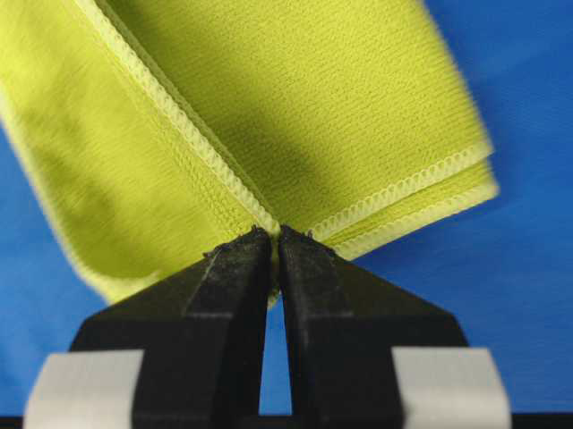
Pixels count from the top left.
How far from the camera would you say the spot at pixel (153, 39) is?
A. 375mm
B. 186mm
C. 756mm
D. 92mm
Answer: B
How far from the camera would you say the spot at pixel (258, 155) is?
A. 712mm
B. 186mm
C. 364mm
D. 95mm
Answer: B
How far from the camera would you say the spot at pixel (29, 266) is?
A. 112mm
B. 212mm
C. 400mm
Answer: B
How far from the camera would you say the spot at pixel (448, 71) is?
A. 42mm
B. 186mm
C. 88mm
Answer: B
